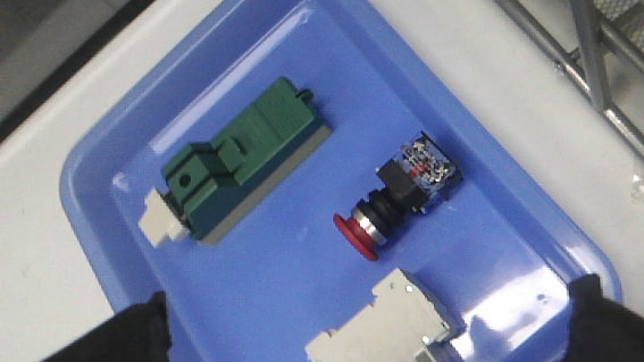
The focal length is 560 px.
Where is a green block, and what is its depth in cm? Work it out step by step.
Location: (218, 178)
Opposite edges: (178, 214), (309, 92)
Apparent span = √((309 − 178)² + (214 − 92)²) = 179 px
Real span ≈ 11.6 cm
Distance = focal length × real span / apparent span = 560 × 11.6 / 179 = 36.3 cm
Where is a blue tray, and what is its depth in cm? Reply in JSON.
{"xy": [495, 250], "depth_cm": 32.4}
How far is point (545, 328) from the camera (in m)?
0.305
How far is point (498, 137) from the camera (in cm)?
34.1
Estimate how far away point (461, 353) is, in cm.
32.0
